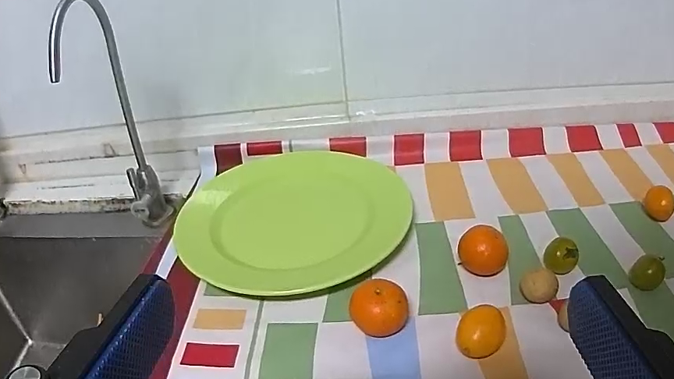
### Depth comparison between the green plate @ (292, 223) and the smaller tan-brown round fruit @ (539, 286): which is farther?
The green plate.

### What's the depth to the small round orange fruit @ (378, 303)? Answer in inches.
12.0 in.

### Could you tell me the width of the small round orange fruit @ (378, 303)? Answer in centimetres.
4.0 cm.

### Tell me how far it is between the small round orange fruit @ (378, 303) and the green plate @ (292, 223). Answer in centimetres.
15.4 cm.

